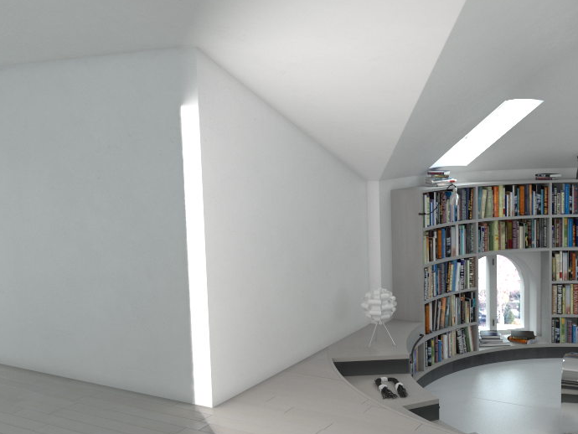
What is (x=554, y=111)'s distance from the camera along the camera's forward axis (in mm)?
7519

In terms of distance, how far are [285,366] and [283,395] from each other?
623mm

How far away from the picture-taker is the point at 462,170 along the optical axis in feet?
27.5

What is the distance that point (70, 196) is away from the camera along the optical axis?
604 cm

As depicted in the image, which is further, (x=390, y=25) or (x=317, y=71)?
(x=317, y=71)

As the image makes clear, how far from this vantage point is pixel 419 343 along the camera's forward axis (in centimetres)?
756

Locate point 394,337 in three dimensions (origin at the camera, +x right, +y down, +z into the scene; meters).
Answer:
(1.01, 1.16, 7.13)

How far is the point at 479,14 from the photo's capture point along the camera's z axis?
431 cm

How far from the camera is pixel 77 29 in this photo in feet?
17.4

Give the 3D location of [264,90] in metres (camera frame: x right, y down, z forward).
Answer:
(-0.19, -0.97, 5.73)

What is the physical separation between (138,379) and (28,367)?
1.31 metres

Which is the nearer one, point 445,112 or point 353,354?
point 445,112

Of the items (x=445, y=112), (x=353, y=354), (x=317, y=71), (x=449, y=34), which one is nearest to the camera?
(x=449, y=34)

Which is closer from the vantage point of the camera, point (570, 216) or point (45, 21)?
point (45, 21)

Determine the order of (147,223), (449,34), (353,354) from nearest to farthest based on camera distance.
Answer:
(449,34) < (147,223) < (353,354)

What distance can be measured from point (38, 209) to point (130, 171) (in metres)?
1.12

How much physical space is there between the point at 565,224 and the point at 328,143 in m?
3.37

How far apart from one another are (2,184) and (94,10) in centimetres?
221

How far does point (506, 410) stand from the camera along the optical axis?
7.01 metres

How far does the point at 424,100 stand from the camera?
545 cm

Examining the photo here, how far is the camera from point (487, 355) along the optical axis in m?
8.37

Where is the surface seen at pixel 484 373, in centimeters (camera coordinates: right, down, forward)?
(214, 171, 807)

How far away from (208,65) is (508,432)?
13.3 ft
